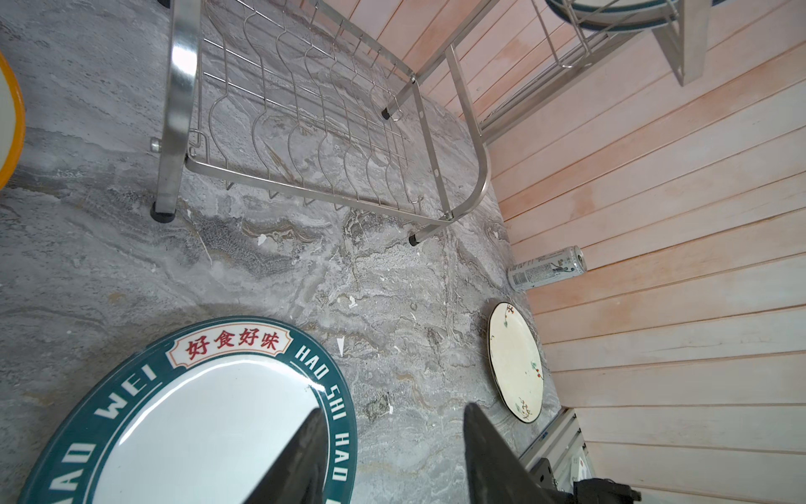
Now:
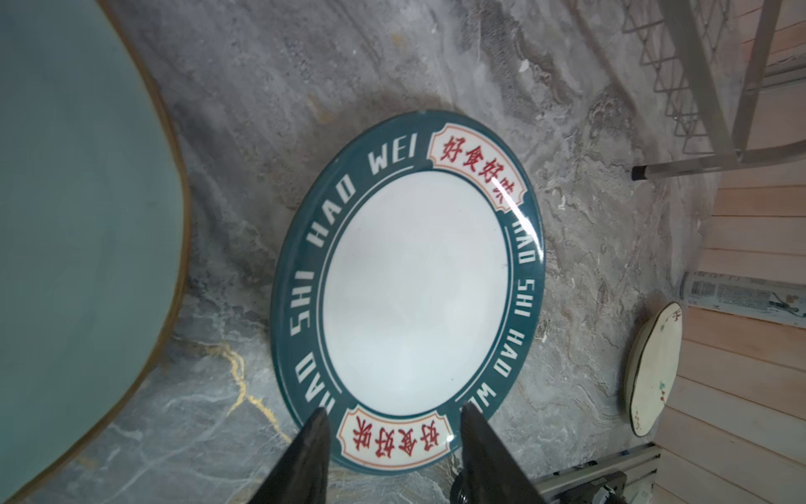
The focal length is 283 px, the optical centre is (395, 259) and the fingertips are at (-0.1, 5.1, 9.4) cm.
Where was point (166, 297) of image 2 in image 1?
out of view
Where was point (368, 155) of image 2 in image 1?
[95, 412]
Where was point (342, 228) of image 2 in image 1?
[92, 485]
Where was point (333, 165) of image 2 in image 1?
[50, 447]
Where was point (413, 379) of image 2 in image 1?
out of view
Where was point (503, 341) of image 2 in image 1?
[333, 448]
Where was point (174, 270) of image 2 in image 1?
out of view
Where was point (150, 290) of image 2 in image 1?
out of view
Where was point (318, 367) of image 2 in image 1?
out of view
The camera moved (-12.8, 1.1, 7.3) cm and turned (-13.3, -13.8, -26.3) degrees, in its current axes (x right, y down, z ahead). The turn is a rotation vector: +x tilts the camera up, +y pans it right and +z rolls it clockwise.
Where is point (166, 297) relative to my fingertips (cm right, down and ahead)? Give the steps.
Same point in image 1: out of view, so can't triangulate
Depth by eye ~ 10.0 cm
Right of the camera = (x - centre x) * depth / focal length = (166 - 395) * 10.0 / 283 = -8.1 cm
Down from the camera = (y - centre y) * depth / focal length = (297 - 259) * 10.0 / 283 = 1.3 cm
Offset = (right, down, depth) - fingertips = (-8.1, 1.3, 10.0) - (-0.1, 5.1, 9.4) = (-8.0, -3.8, 0.6) cm
Between the fingers? no
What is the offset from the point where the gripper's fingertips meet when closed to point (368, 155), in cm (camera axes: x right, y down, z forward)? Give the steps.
Same point in image 1: (95, 412)
Lens distortion: small
Corrected for the turn = (95, 412) rotated by (13.3, 13.8, 26.3) degrees = (205, 218)
Disparity in x = 205 - 368 = -163 px
Pixels from centre = 205 - 395 = -190 px
Depth = (focal length * move right - pixels from centre * move ahead) / disparity = (283 * (-12.8) - (-190) * 7.3) / (-163) = (-3622.4 - (-1387)) / (-163) = -2235.4 / (-163) = 13.7 cm
Right of the camera ~ -1.3 cm
Down from the camera ~ -4.7 cm
Offset = (right, down, depth) - fingertips = (-1.3, -4.7, 13.7) - (-0.1, 5.1, 9.4) = (-1.2, -9.8, 4.3) cm
Between the fingers? no
